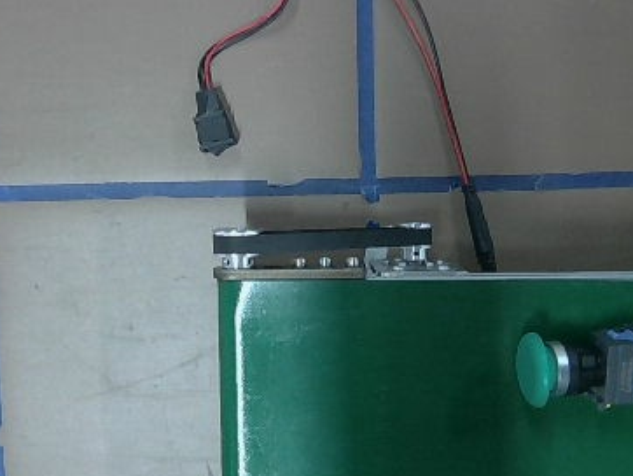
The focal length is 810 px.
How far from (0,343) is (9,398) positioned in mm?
35

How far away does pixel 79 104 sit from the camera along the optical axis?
494 millimetres

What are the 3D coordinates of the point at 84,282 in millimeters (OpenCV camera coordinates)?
(-144, 28, 505)

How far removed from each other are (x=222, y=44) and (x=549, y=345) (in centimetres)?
25.8

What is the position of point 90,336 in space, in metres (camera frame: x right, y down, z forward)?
(-0.142, 0.062, 0.508)

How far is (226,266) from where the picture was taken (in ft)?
1.438

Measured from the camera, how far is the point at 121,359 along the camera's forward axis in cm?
50.9

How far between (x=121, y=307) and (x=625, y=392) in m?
0.297

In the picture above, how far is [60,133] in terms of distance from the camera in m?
0.496

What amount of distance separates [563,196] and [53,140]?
1.036ft

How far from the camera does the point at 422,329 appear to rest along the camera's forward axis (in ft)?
1.421

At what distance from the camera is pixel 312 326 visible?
17.03 inches

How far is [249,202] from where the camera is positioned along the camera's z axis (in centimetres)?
50.1

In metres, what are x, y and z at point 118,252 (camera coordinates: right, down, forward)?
(-0.123, 0.009, 0.503)

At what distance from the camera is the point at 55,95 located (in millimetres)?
493

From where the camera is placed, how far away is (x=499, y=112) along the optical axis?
1.634 feet

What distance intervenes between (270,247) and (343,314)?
0.053 m

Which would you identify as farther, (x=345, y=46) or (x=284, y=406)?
(x=345, y=46)

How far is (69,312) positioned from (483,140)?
278 millimetres

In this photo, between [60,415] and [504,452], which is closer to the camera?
[504,452]

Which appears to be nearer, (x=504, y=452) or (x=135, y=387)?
(x=504, y=452)
